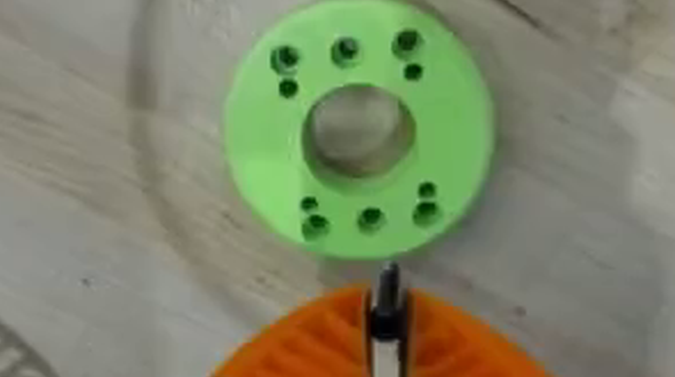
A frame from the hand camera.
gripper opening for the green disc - 0.09 m
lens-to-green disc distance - 0.27 m
